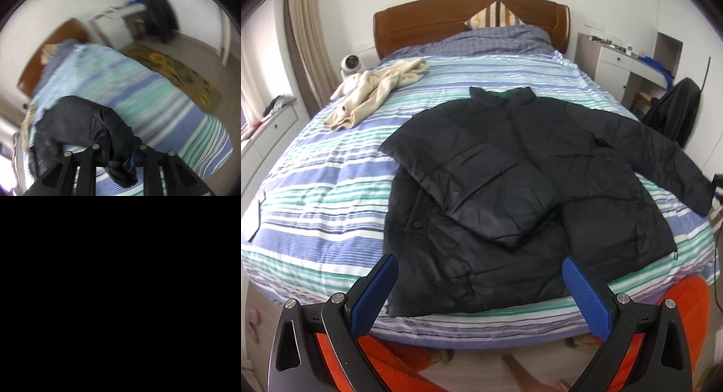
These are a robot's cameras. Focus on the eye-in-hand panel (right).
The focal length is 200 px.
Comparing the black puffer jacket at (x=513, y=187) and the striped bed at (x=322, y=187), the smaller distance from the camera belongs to the black puffer jacket.
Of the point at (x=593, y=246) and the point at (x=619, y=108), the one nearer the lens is the point at (x=593, y=246).
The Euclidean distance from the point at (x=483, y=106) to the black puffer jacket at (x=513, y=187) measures 0.36 m.
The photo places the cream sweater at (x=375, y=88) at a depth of 0.65 m.
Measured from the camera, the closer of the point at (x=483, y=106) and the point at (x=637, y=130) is the point at (x=637, y=130).
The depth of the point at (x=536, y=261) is 0.22 m.
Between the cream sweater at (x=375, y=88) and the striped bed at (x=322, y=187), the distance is 0.53 m.
